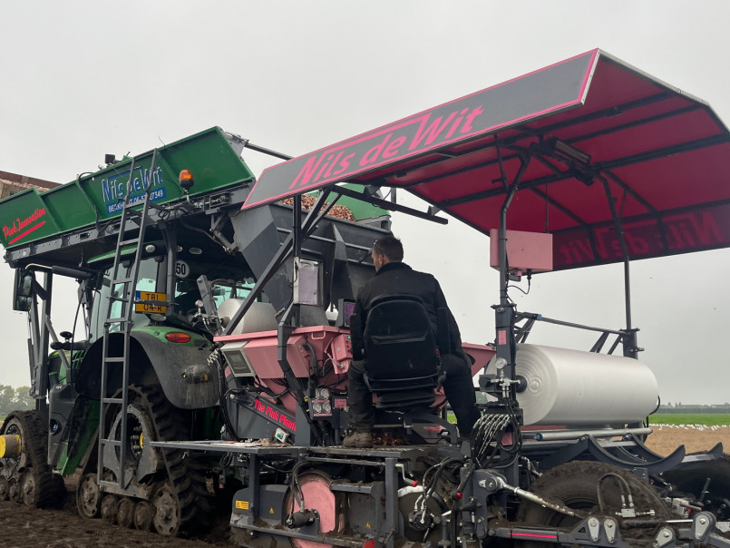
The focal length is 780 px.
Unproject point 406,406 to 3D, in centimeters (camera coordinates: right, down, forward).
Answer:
(27, 86, 502)

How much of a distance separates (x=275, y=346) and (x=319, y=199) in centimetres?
115

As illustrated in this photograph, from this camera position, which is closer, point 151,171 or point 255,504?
point 255,504

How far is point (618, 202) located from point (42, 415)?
712 centimetres

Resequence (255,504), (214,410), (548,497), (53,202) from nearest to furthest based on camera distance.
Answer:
(548,497), (255,504), (214,410), (53,202)

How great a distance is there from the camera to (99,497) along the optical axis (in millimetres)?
7643

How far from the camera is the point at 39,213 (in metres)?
9.37

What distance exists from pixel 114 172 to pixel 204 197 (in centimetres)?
155

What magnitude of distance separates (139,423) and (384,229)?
300 centimetres

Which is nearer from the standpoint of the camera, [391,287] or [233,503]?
[391,287]

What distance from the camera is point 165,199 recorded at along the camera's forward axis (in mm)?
7571

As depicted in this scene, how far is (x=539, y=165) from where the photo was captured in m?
5.80

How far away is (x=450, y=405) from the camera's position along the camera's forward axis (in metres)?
5.25

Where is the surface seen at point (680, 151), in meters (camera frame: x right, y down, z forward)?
(2.10, -0.81, 5.30)

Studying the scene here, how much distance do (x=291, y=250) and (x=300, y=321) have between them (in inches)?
22.2

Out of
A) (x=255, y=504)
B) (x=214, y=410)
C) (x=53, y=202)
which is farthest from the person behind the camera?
(x=53, y=202)

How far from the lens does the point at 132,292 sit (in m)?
7.20

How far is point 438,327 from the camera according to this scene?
514 centimetres

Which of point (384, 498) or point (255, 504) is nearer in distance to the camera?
point (384, 498)

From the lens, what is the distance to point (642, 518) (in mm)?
3934

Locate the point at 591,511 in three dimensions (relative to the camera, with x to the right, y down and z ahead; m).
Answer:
(1.20, 1.26, 4.12)

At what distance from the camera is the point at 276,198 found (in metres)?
5.42

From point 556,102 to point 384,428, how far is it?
101 inches
